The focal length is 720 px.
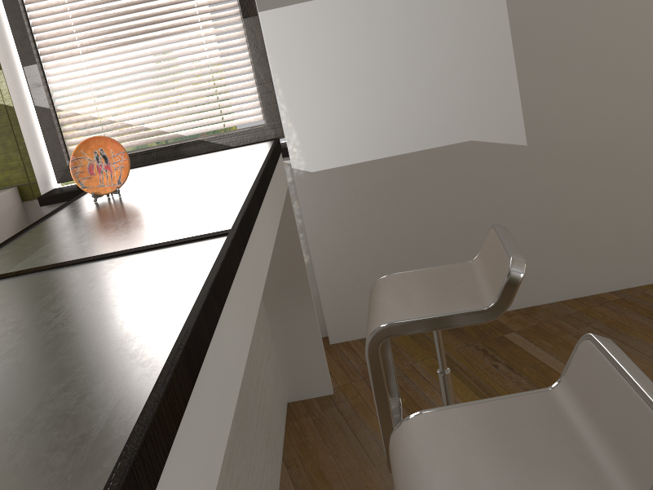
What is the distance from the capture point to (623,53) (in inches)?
130

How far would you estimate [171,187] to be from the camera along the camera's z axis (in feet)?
7.25

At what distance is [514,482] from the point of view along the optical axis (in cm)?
114

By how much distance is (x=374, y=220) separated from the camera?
11.5 ft

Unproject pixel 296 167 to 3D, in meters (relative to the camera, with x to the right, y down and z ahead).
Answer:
(-0.14, -0.37, 3.43)

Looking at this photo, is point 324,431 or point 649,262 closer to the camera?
point 324,431

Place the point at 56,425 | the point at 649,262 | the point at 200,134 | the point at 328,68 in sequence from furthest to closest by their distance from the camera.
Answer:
the point at 200,134 → the point at 649,262 → the point at 328,68 → the point at 56,425

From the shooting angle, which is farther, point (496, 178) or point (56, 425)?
point (496, 178)

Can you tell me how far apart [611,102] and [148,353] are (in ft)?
9.84

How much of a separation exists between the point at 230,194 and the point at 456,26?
182 centimetres

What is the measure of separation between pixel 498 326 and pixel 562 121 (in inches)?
39.9

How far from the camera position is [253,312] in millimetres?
1491

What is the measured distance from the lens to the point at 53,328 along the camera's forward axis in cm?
109

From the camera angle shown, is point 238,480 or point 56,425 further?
point 238,480

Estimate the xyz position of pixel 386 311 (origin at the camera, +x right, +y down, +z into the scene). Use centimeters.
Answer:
(16, 18, 194)

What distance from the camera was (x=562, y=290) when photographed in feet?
11.8

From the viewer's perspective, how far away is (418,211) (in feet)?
11.4

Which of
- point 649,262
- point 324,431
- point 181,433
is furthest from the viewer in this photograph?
point 649,262

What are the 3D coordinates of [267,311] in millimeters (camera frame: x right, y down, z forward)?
(-247, 281, 3047)

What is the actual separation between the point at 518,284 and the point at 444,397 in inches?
18.9

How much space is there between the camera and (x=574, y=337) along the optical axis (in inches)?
126

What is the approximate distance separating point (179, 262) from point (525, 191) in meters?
2.49

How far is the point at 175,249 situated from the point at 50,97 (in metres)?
2.58
